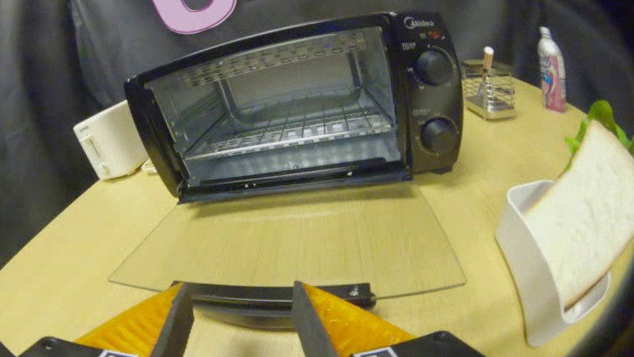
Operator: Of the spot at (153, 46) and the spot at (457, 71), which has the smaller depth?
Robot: The spot at (457, 71) is nearer the lens.
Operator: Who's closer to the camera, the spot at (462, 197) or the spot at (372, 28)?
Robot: That's the spot at (372, 28).
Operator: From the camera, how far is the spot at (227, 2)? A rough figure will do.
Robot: The camera is 0.58 m from the spot at (227, 2).
